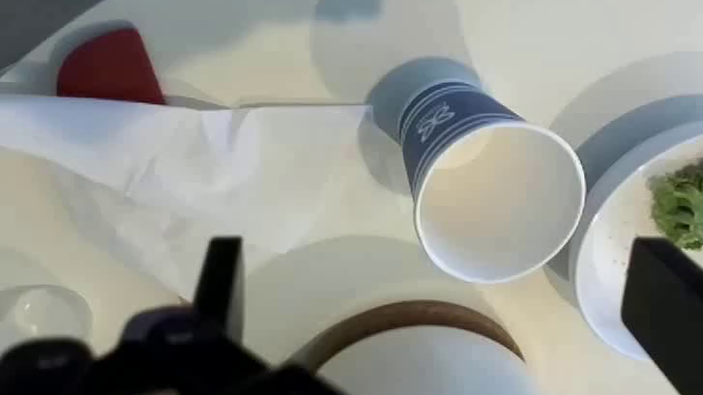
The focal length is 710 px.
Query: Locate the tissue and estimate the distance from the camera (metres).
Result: <201, 168>, 0.455 meters
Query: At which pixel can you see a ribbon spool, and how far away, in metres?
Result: This image doesn't seem to have a ribbon spool in it.
